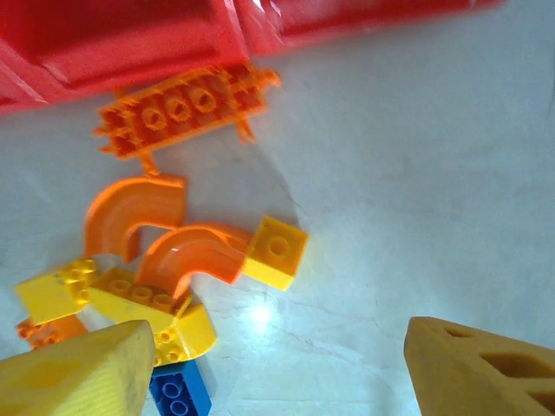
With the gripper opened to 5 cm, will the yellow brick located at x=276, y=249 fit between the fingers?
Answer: Yes.
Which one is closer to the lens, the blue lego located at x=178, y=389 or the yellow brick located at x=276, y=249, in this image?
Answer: The yellow brick.
